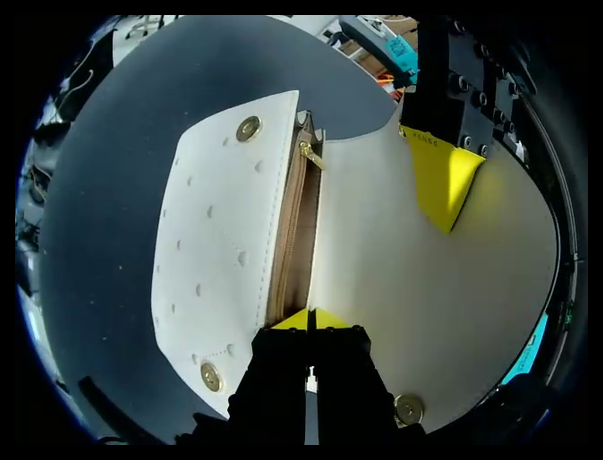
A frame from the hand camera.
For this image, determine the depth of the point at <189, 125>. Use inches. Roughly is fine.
6
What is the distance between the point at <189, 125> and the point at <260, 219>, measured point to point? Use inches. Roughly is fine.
7
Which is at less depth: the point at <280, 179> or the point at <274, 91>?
point at <280, 179>
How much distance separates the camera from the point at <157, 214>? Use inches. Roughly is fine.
5
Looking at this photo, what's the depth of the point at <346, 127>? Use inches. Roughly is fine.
12
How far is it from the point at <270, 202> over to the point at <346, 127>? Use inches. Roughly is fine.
12
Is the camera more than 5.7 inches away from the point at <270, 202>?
Nope.
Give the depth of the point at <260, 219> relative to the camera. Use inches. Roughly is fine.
4
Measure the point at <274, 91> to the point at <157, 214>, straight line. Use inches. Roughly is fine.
9
